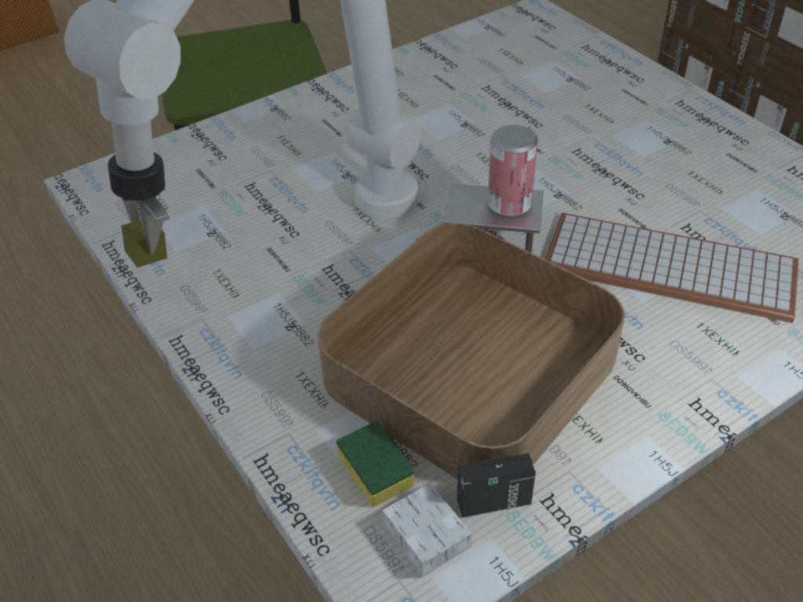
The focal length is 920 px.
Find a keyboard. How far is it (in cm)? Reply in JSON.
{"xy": [677, 266], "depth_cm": 136.1}
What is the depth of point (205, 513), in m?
2.049
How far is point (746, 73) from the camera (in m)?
2.919
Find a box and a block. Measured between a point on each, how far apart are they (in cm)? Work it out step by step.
Box: at (495, 484), depth ≈ 105.3 cm
Block: at (140, 246), depth ≈ 107.6 cm
Difference in the image plane ≈ 49.5 cm
Depth difference = 107.6 - 105.3 = 2.3 cm
Straight-line distance = √(difference in the image plane² + depth difference²) = √(49.5² + 2.3²) = 49.6 cm
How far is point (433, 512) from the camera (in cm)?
106.1
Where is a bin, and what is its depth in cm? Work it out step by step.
Location: (470, 348)
Opposite edges: (369, 280), (576, 413)
Size in the image = √((576 - 369)² + (413 - 280)²) = 246 px
Physical size ≈ 33.0 cm
Depth = focal length · physical size / size in the image = 920 · 33.0 / 246 = 123.4 cm
